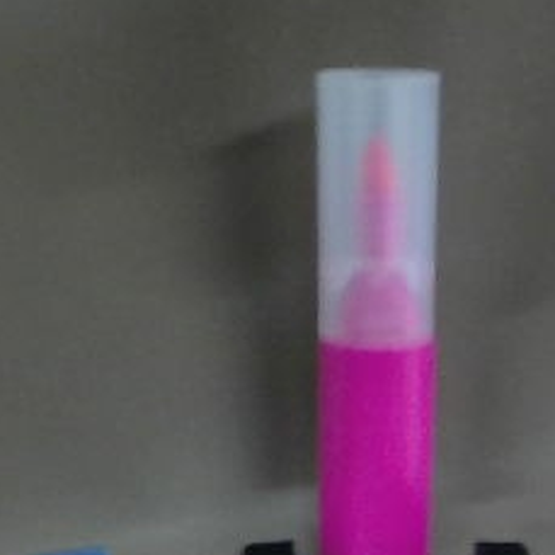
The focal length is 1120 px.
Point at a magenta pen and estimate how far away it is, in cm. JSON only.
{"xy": [374, 112], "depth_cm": 15.0}
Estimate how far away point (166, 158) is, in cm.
16.5
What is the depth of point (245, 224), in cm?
16.5
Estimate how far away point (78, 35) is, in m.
0.16
